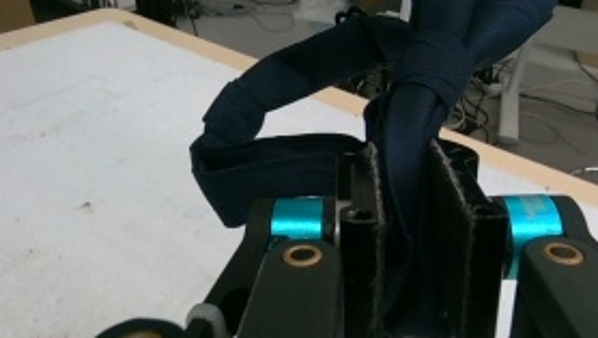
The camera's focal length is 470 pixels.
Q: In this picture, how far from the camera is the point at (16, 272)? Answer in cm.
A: 31.9 cm.
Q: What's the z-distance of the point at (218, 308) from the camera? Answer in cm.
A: 7.0 cm.
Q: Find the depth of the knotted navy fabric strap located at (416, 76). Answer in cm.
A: 11.0 cm.
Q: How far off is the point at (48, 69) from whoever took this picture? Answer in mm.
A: 547 mm.
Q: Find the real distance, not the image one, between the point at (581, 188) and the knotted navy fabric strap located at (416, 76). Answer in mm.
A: 399 mm.
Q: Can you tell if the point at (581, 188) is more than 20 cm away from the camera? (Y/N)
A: Y.
